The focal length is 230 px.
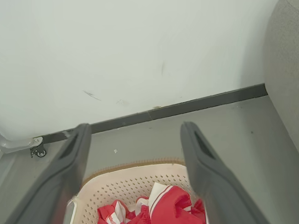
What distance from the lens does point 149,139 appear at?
749 mm

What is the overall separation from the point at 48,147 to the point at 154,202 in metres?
0.619

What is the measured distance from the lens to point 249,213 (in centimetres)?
6.4

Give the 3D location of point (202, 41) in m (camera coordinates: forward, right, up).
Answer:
(0.598, 0.135, 0.178)

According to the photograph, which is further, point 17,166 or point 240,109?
point 17,166

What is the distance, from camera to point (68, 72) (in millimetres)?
680

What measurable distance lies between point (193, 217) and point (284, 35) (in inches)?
13.66

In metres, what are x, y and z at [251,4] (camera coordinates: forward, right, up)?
(0.529, 0.224, 0.238)

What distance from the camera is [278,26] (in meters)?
0.425

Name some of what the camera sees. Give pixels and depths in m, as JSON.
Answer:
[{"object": "basket", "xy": [109, 186], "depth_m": 0.539}]

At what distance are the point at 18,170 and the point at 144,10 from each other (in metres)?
0.786

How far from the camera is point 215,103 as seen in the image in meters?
0.742

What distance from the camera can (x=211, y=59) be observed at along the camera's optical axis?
63.4cm

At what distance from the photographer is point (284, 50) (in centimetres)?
40.3

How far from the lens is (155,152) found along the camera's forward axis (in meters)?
0.706

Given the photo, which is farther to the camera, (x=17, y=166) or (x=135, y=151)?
(x=17, y=166)

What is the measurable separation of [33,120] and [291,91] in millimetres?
818

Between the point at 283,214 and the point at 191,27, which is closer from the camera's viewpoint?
the point at 283,214
